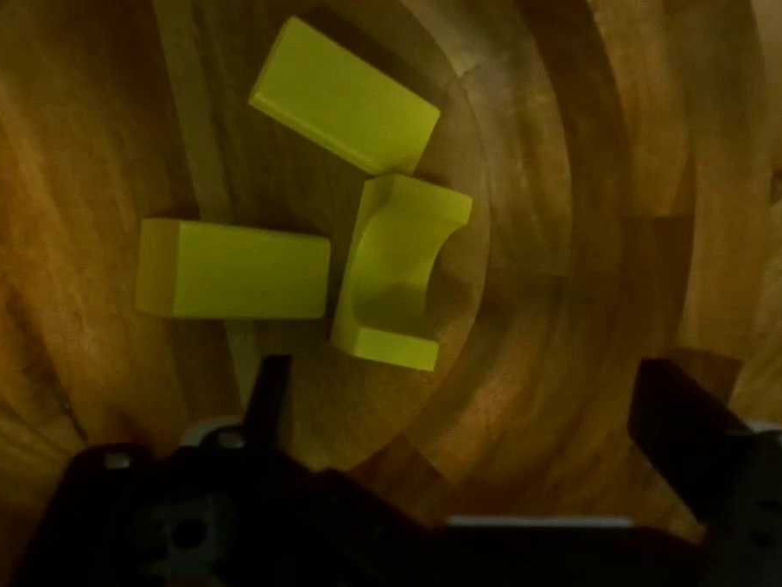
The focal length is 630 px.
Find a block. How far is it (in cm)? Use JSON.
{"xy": [346, 99], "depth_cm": 20.7}
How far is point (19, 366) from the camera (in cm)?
19.1
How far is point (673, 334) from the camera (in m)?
0.20
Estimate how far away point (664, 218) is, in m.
0.20
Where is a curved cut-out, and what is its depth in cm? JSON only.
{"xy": [380, 269], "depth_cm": 22.2}
